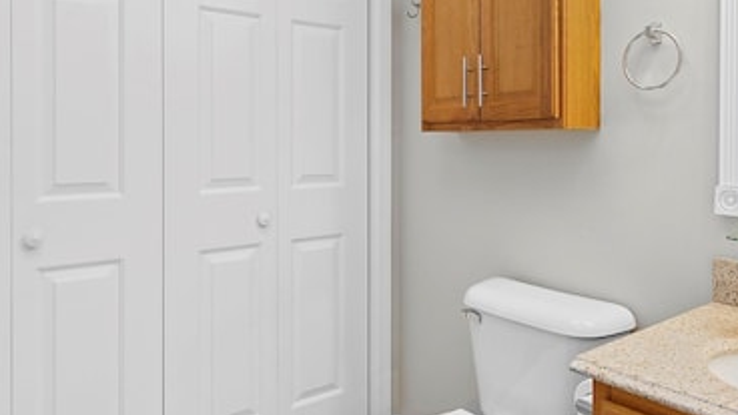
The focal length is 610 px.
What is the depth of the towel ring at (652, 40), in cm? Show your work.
Edges: (652, 22), (652, 91)
Actual size ≈ 17.6 cm
Size in the image = 91 - 22 = 69 px
Depth = focal length × actual size / size in the image = 610 × 17.6 / 69 = 155.6 cm
